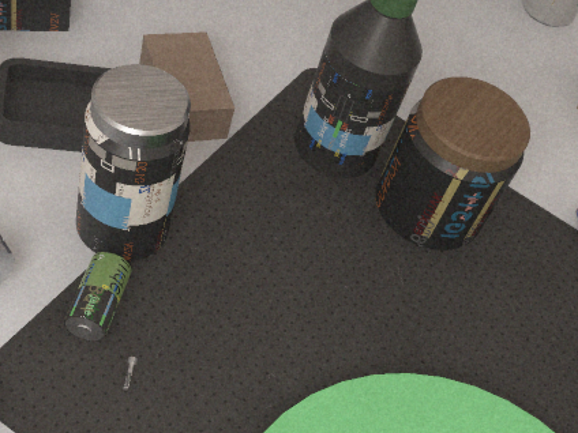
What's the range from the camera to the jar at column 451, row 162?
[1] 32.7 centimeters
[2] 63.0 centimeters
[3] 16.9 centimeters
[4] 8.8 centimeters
2
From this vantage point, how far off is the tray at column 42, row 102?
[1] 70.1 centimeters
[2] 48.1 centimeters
1
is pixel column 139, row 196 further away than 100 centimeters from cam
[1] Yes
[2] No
2
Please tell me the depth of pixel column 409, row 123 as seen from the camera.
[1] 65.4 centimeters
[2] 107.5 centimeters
1
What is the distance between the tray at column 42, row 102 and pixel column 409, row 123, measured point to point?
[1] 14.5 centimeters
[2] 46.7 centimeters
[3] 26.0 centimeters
3
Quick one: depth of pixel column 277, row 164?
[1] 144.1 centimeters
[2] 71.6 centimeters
2
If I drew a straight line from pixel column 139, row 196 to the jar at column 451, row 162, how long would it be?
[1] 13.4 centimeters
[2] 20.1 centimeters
2
